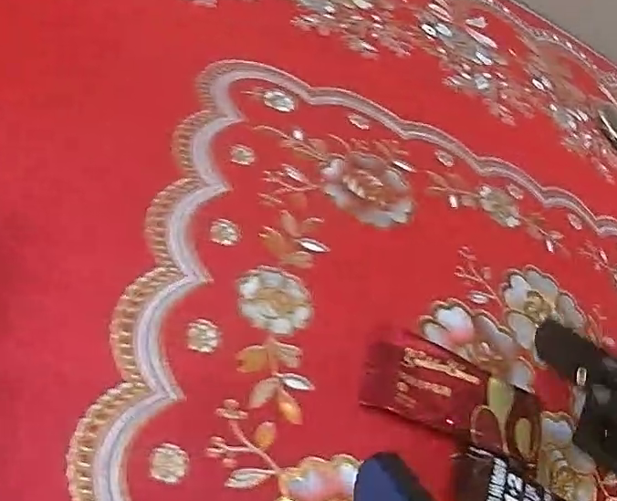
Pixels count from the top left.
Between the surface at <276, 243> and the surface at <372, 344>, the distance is 0.053 m.
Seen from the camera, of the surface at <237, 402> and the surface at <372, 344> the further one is the surface at <372, 344>.
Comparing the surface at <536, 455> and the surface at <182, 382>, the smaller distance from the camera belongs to the surface at <182, 382>.
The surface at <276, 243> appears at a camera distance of 0.215 m.
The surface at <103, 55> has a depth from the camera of 0.247 m.
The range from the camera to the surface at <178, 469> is 0.152 m.
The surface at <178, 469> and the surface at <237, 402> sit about 0.029 m from each other.
